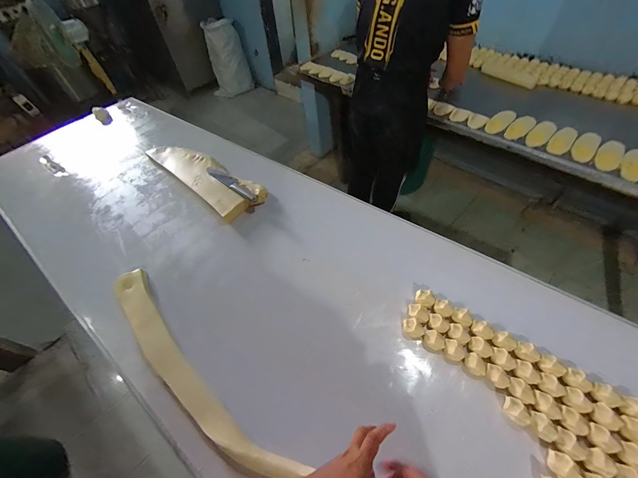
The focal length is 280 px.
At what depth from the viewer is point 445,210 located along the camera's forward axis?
2.068 meters

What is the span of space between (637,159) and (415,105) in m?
0.812

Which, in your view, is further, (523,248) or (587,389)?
(523,248)

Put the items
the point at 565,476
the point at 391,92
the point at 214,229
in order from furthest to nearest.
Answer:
the point at 391,92
the point at 214,229
the point at 565,476

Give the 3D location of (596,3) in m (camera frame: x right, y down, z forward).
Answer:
(1.248, -1.061, 1.265)

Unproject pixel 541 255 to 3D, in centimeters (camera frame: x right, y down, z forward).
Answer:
(134.0, 9.8, 169.3)

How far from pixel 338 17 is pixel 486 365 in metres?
2.141

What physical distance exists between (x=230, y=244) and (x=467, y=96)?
4.627ft

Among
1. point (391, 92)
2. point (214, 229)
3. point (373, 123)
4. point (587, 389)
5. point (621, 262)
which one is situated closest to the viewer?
point (587, 389)

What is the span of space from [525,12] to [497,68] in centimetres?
29.1

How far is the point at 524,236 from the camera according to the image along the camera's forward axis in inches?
70.59

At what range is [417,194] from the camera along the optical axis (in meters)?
2.112

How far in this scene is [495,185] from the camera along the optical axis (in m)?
1.939

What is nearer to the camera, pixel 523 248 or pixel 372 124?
pixel 372 124

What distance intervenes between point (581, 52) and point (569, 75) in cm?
11.5

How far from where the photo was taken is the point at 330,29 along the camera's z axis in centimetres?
187.6

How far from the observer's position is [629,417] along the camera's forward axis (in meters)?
0.517

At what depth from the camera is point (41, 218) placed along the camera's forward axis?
42.14 inches

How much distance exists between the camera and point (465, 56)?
41.41 inches

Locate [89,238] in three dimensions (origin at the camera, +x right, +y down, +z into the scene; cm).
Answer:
(-80.9, -0.1, 99.2)

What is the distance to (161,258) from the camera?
85.8cm

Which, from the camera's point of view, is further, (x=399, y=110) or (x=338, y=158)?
(x=338, y=158)

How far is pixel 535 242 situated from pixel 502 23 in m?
1.261
